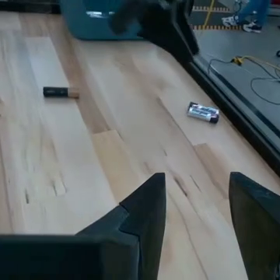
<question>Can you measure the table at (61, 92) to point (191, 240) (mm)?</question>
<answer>269 millimeters</answer>
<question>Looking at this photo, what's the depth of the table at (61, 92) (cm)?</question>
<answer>37.7 centimeters</answer>
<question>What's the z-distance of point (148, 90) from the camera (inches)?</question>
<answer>16.9 inches</answer>
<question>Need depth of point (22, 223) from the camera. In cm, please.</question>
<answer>24.8 centimeters</answer>
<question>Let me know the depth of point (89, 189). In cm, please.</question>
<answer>28.3 centimeters</answer>
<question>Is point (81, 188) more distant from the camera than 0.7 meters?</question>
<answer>no</answer>
